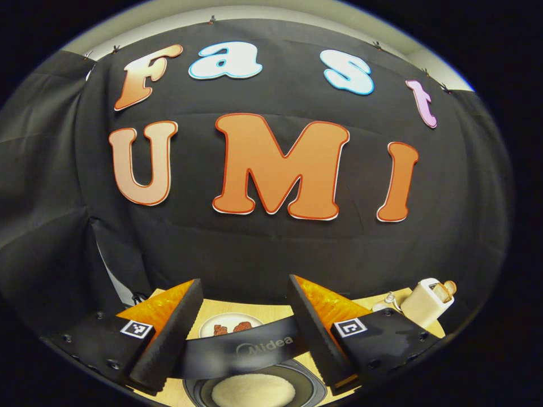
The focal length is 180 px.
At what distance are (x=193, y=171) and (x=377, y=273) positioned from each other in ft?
2.73

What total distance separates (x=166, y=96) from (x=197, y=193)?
0.40 meters

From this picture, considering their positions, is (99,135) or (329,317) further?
(99,135)

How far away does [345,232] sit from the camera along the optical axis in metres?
0.56

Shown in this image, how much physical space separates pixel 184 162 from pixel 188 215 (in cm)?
19.5

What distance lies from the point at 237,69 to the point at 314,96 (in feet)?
0.86

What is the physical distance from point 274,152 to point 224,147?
0.467 feet

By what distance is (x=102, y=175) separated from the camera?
0.52 metres

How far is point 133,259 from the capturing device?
2.279 ft

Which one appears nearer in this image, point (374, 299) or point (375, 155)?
point (375, 155)

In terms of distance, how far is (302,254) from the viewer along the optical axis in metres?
0.58

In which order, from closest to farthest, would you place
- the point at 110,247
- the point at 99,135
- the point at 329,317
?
the point at 329,317 < the point at 99,135 < the point at 110,247

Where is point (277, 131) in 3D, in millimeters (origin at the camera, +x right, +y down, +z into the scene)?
(23, -227, 469)

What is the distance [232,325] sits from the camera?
45.4 centimetres

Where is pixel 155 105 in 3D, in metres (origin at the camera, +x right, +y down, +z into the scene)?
(-0.368, -0.379, 0.426)

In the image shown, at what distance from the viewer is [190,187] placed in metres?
0.51

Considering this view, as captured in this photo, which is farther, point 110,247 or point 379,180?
point 110,247

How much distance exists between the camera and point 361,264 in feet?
1.98

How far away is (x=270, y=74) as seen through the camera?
16.80 inches

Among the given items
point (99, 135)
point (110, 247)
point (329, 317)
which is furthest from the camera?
point (110, 247)

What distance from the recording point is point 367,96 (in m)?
0.45

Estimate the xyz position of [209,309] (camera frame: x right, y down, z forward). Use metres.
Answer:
(-0.209, 0.446, 0.530)

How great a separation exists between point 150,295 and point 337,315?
115.1 centimetres
